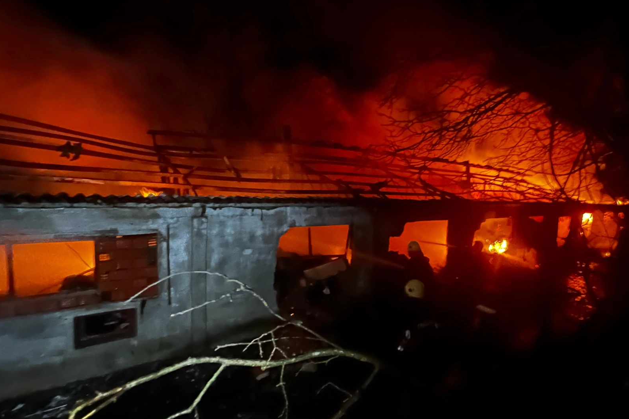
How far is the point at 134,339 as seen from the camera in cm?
693

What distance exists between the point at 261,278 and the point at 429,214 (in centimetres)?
666

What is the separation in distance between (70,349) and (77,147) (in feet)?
13.8

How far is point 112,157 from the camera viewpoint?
8323 millimetres

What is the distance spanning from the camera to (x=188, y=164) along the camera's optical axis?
1476cm

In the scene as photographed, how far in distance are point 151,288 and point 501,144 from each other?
16.7 metres

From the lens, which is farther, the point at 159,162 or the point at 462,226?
the point at 462,226

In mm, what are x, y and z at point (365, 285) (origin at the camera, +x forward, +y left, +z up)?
(9952, -1577, -2343)

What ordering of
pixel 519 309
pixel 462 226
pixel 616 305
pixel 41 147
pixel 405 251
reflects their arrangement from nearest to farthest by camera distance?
pixel 41 147
pixel 616 305
pixel 519 309
pixel 462 226
pixel 405 251

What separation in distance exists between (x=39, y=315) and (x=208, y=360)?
5.13 meters

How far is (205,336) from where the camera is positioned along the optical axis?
765 centimetres

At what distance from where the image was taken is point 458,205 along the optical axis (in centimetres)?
1237

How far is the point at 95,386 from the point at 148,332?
4.22ft

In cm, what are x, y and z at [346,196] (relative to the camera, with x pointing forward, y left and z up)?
(1198, -121, 48)

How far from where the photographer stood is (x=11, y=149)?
1159 centimetres

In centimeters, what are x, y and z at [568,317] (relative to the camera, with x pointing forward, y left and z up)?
(990, -778, -331)

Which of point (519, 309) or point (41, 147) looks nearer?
point (41, 147)

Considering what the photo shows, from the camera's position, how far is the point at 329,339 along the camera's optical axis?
840cm

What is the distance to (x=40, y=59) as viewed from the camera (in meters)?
11.9

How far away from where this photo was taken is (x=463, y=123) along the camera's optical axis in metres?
7.60

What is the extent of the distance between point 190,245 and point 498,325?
8.81 meters

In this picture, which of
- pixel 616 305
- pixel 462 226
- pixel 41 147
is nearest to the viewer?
pixel 41 147

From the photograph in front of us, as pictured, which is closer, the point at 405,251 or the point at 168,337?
the point at 168,337
